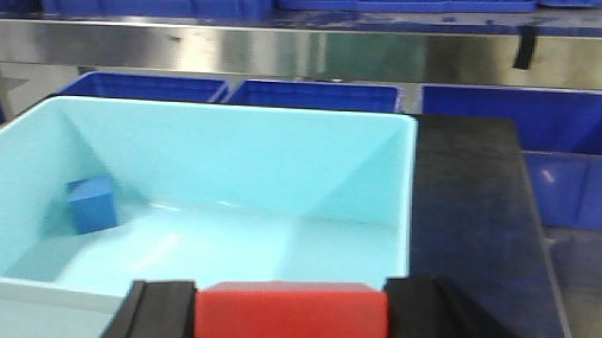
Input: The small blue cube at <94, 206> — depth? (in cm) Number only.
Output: 49.5
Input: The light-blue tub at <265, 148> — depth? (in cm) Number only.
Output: 49.3
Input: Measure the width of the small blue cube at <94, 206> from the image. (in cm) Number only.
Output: 3.7
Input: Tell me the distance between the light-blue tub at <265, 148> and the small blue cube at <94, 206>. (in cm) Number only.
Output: 15.2
